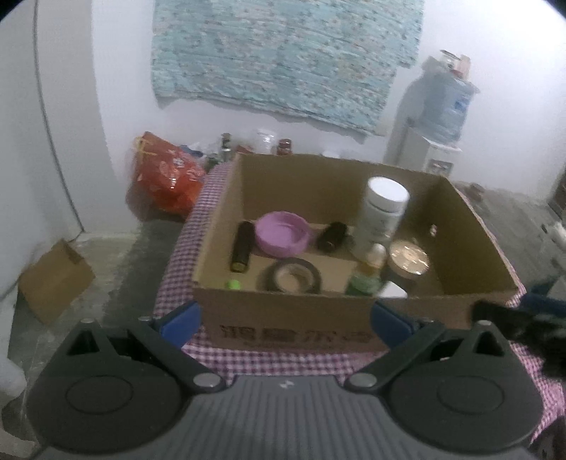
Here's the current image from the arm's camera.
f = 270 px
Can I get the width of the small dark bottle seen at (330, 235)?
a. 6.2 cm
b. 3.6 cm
b
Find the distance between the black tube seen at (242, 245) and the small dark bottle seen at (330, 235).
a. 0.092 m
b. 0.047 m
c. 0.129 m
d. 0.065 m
c
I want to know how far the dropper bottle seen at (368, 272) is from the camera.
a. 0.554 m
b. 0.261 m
b
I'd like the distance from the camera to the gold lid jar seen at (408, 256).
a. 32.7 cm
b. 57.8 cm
a
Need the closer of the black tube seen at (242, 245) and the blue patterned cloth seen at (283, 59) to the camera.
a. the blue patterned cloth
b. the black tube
b
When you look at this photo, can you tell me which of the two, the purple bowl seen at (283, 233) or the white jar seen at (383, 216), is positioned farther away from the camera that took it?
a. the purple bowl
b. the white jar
a
